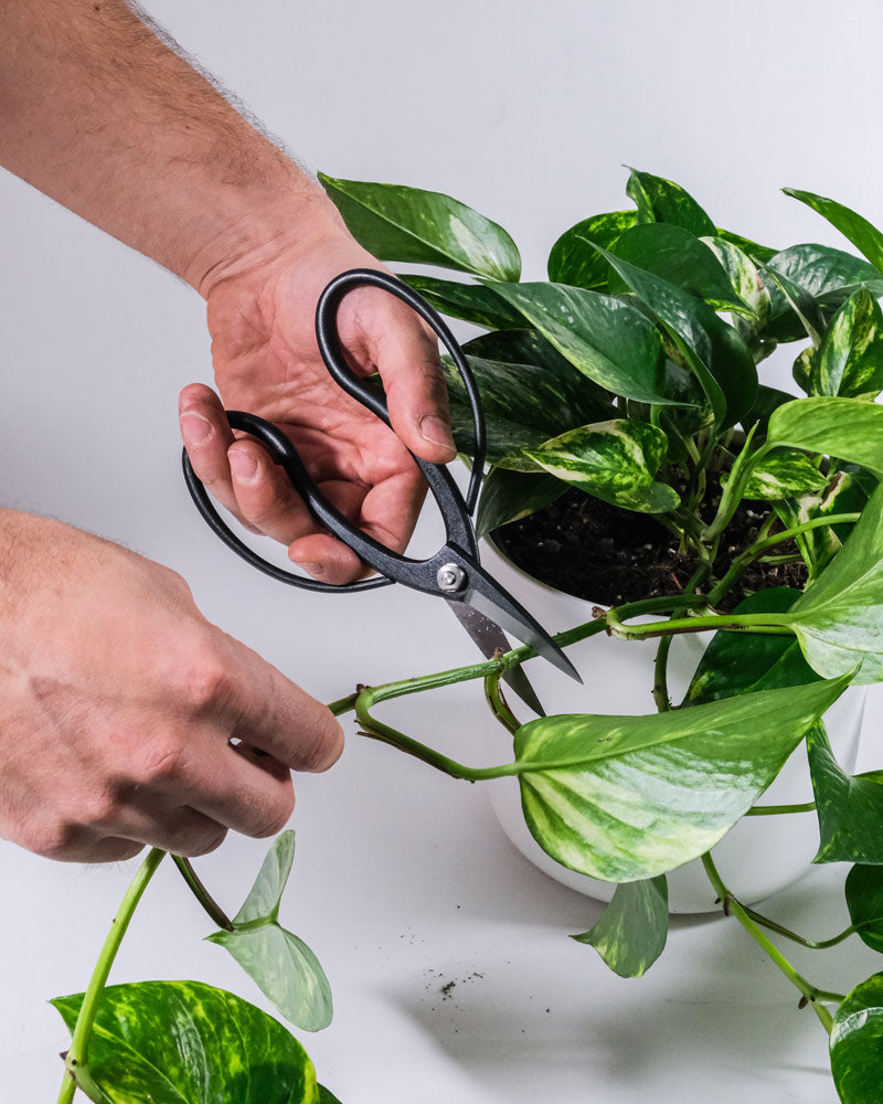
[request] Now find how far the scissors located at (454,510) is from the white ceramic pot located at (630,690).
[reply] 99 millimetres
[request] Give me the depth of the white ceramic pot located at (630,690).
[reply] 736 millimetres
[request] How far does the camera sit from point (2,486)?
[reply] 1023 millimetres
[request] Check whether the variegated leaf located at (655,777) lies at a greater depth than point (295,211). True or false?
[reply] false
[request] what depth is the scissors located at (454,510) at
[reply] 724 millimetres
